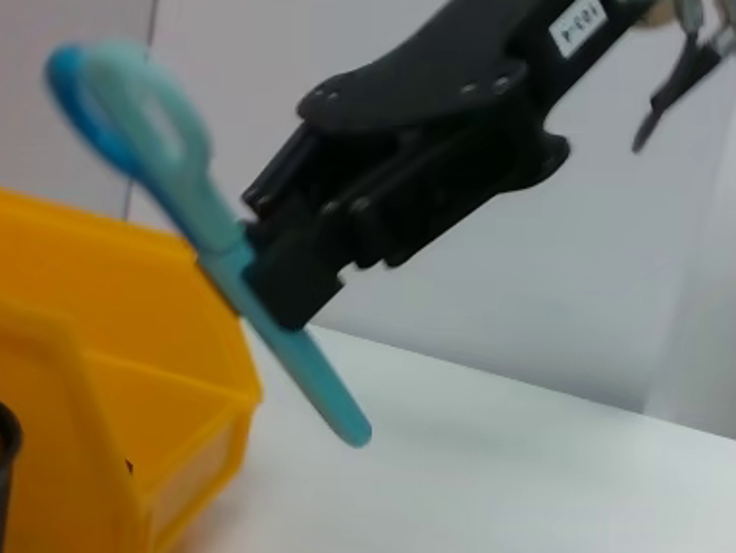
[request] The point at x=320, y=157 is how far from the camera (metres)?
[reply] 0.366
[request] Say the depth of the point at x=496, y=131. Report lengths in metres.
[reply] 0.349
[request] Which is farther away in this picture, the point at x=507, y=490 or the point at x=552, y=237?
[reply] point at x=552, y=237
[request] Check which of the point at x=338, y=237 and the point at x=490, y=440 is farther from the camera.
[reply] point at x=490, y=440
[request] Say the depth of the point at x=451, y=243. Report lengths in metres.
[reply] 0.824
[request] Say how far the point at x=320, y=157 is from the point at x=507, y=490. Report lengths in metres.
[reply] 0.316
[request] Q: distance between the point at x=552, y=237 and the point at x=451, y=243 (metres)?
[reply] 0.069
